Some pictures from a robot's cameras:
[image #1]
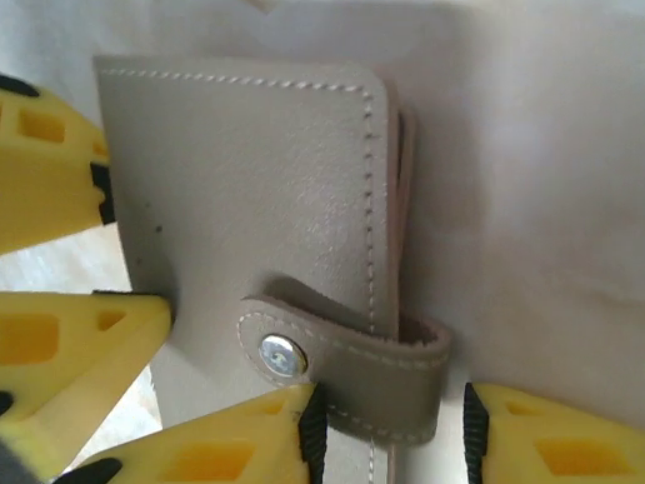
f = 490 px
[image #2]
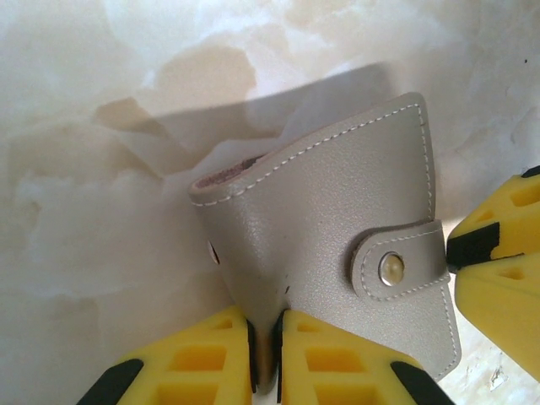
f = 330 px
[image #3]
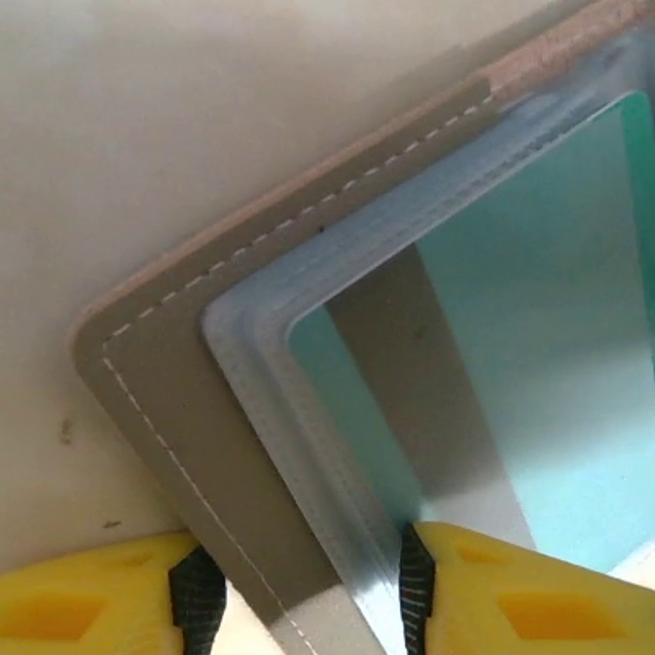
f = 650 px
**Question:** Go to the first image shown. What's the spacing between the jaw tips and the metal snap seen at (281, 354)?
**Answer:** roughly 2.4 centimetres

